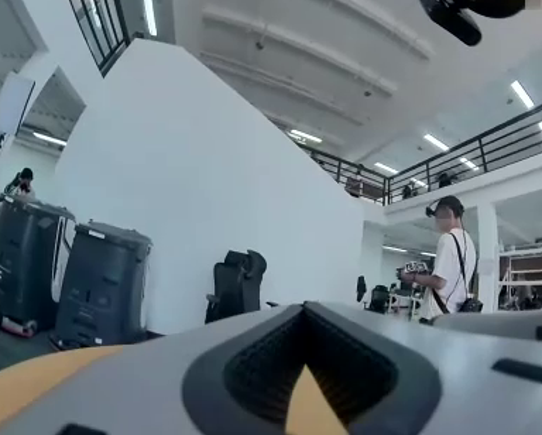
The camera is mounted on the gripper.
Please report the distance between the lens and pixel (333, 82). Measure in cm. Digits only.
539.7
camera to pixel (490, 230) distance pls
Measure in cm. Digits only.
229.6
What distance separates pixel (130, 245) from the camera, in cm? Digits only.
148.6
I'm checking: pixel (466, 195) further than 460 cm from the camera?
nope
